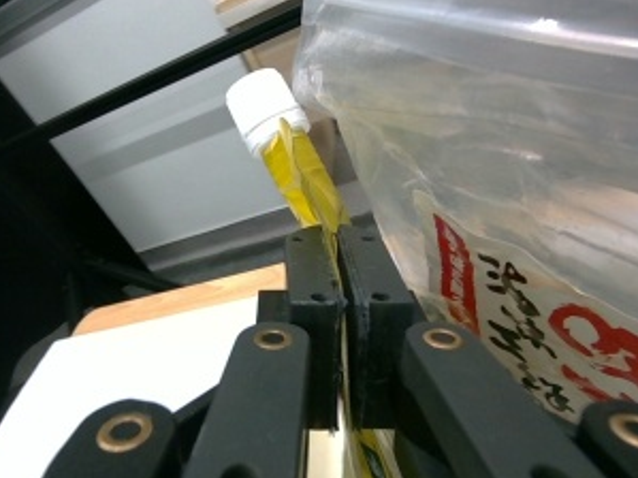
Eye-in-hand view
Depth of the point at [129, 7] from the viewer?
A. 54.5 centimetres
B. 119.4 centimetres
B. 119.4 centimetres

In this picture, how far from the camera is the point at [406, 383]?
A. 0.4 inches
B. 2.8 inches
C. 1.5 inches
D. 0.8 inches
B. 2.8 inches

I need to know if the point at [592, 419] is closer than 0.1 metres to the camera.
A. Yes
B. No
A. Yes

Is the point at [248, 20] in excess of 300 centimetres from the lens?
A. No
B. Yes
A. No

